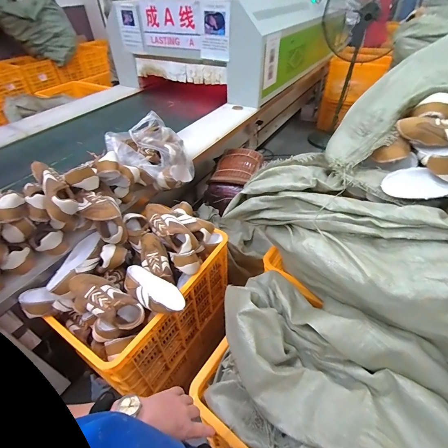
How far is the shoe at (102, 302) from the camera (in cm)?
80.6
